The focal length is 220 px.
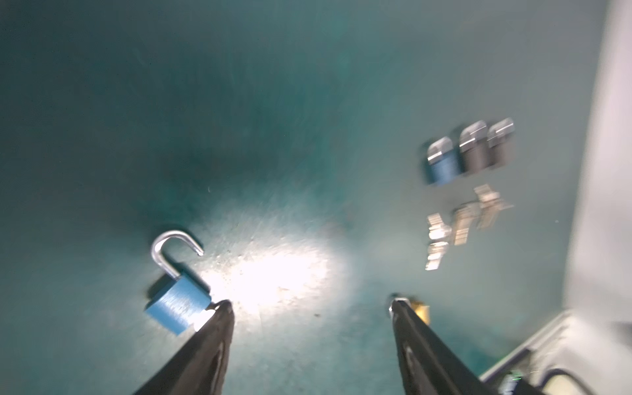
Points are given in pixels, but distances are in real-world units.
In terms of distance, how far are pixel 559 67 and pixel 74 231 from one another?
597 millimetres

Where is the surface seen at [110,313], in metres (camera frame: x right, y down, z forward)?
(-0.111, 0.064, 0.122)

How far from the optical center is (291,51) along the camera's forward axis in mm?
150

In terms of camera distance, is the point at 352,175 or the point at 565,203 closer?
the point at 352,175

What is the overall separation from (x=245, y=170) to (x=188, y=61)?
0.065m

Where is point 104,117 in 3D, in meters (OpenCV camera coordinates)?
(-0.104, -0.034, 0.111)

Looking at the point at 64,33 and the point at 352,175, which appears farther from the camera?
the point at 352,175

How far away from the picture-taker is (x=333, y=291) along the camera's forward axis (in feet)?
0.631

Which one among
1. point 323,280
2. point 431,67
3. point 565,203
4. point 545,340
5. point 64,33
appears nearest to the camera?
point 64,33

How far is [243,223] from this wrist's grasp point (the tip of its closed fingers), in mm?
77

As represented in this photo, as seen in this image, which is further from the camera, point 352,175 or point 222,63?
point 352,175

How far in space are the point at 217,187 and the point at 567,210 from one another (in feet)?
2.146

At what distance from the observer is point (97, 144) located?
0.363 ft

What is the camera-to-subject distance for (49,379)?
11.4 cm

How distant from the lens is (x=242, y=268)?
6.00 inches

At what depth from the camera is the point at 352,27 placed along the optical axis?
6.67 inches

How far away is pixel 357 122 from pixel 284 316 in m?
0.156

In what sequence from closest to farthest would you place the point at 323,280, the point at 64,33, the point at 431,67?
1. the point at 64,33
2. the point at 323,280
3. the point at 431,67

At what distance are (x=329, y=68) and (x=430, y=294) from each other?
0.838 feet

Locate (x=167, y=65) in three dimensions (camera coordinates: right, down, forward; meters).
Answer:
(-0.078, -0.063, 0.120)

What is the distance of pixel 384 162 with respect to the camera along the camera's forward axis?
202 mm

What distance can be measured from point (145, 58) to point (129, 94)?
20mm

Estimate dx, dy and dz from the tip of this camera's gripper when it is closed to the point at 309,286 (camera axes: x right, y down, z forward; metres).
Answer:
(-0.001, 0.023, 0.086)

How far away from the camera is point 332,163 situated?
176mm

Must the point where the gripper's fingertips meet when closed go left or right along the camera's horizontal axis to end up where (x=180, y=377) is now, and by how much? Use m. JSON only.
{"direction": "left", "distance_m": 0.035}

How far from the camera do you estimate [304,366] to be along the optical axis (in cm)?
18.9

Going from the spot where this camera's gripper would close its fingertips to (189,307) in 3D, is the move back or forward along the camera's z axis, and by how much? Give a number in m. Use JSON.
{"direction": "forward", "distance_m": 0.035}
